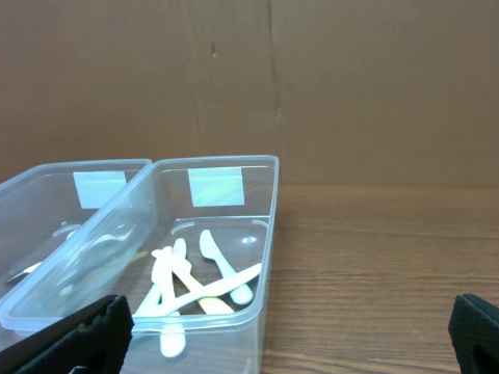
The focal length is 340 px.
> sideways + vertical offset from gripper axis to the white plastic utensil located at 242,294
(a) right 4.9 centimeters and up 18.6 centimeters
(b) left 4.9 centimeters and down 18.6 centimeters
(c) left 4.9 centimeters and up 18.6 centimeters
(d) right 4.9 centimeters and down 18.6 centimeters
b
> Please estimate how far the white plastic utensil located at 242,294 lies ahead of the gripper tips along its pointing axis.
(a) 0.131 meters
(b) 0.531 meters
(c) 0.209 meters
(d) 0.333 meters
c
